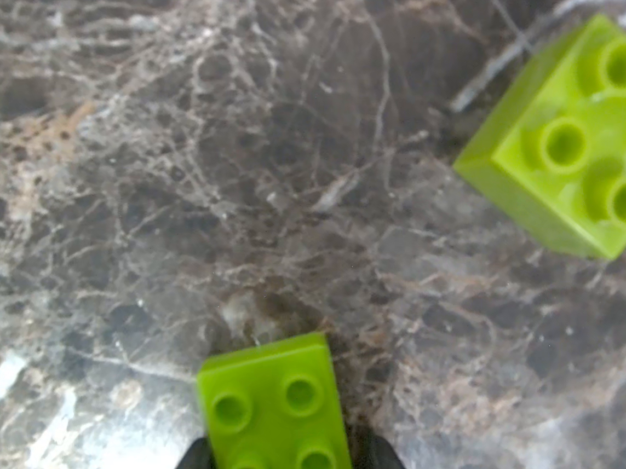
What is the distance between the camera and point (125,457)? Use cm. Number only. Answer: 9.3
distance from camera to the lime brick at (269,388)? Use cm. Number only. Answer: 8.1
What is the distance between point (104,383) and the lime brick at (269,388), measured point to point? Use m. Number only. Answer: 0.046
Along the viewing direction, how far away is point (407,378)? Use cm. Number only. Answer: 9.7
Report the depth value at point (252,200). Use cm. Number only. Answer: 9.1
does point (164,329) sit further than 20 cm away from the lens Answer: No
